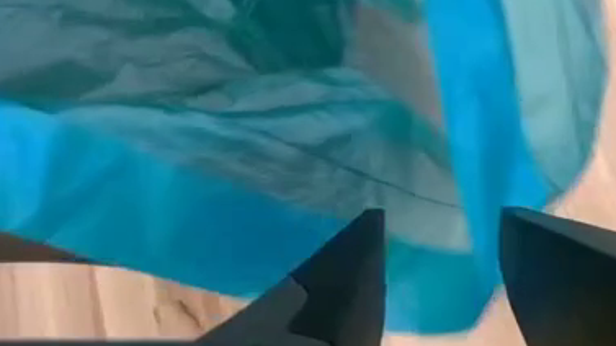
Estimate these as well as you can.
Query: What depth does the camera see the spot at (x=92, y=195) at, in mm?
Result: 127
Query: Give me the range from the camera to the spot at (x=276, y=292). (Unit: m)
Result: 0.074
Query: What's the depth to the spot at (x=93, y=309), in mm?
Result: 463
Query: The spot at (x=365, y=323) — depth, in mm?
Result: 84
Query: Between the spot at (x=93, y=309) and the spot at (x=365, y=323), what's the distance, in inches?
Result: 16.8
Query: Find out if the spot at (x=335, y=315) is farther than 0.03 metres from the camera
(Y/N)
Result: Y
